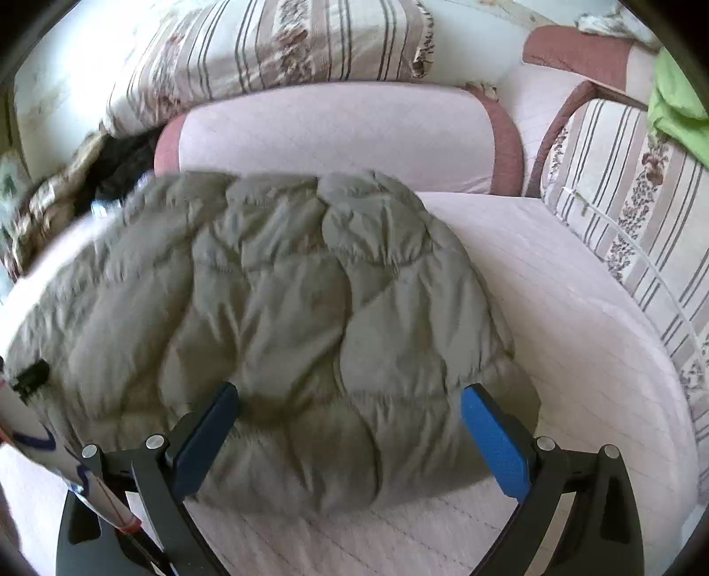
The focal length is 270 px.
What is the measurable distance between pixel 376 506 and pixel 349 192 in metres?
0.231

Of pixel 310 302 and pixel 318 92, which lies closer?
pixel 310 302

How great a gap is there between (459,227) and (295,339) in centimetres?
33.4

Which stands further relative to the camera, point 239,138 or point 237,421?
point 239,138

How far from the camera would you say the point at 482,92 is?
494 mm

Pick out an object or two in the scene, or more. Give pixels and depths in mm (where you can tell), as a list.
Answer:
- green cloth (678, 102)
- pink bolster (336, 132): 409 mm

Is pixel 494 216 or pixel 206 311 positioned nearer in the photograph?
pixel 206 311

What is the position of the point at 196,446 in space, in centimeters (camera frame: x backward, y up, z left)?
(-6.7, -4.4, 4.8)

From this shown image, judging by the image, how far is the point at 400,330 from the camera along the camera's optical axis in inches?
5.51

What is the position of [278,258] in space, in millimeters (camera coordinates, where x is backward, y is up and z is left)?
(-154, 28, 42)

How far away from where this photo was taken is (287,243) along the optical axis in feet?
0.536

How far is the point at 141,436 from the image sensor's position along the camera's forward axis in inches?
3.73

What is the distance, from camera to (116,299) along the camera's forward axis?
0.124 m

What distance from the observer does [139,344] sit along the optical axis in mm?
113

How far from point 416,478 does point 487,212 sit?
44.1 cm

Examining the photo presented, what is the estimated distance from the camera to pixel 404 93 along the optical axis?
0.399 meters

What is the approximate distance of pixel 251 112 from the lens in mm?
388

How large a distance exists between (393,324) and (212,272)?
0.108 meters
